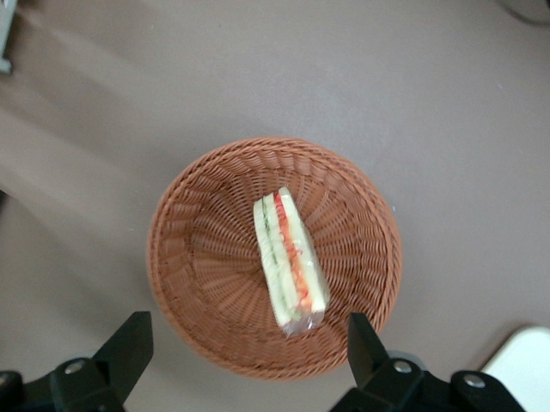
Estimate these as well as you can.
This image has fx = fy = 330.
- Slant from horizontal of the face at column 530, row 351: 2°
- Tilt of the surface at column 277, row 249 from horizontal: 45°
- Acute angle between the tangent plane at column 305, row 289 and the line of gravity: 52°
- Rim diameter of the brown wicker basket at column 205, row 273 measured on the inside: 27.3 cm
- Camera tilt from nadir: 10°
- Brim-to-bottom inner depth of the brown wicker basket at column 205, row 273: 4.5 cm
